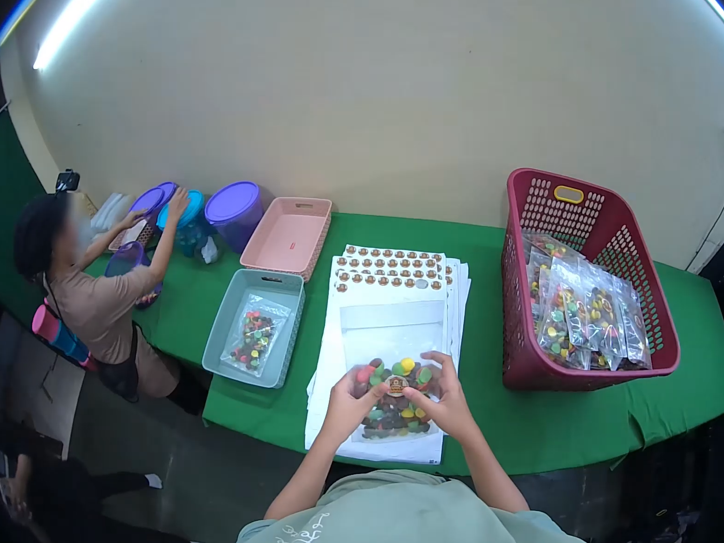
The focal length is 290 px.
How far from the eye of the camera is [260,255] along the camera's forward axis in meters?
0.922

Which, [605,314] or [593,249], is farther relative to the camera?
[593,249]

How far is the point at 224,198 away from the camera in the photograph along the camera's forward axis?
2.945 feet

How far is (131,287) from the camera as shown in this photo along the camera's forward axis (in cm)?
57.7

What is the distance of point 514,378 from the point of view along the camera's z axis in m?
0.554

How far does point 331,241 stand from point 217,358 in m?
0.522

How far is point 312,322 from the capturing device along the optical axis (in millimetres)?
767

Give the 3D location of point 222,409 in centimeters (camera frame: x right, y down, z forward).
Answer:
(-36.9, 35.9, 61.8)

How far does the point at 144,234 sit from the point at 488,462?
59.18 inches

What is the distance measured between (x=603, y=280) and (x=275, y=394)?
2.748 ft

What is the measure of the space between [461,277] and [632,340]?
536mm

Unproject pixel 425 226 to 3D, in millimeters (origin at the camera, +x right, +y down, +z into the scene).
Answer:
(212, -149, 924)

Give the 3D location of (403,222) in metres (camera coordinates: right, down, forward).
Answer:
(0.136, -0.161, 0.922)

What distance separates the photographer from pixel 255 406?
24.39 inches

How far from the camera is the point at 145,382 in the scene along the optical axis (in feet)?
2.408

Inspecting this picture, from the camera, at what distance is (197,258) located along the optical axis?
92.9cm

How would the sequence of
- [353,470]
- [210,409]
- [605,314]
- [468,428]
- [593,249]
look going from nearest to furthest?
[468,428], [605,314], [353,470], [210,409], [593,249]

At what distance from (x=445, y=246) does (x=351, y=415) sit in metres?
0.683

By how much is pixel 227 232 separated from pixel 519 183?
41.08 inches

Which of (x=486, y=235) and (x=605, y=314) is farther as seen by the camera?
(x=486, y=235)

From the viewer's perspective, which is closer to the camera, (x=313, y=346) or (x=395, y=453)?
(x=395, y=453)

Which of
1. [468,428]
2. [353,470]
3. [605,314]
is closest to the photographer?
[468,428]

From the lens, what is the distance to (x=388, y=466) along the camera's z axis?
20.41 inches
